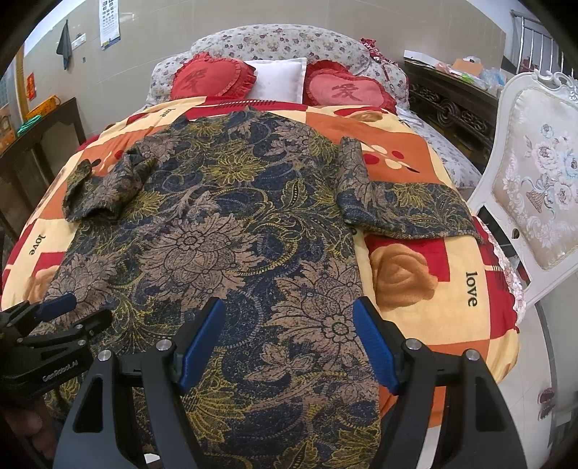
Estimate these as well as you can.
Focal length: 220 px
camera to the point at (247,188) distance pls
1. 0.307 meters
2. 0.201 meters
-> 1
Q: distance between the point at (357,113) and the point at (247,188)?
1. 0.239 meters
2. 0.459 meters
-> 2
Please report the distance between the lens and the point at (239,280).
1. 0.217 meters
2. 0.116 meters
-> 1
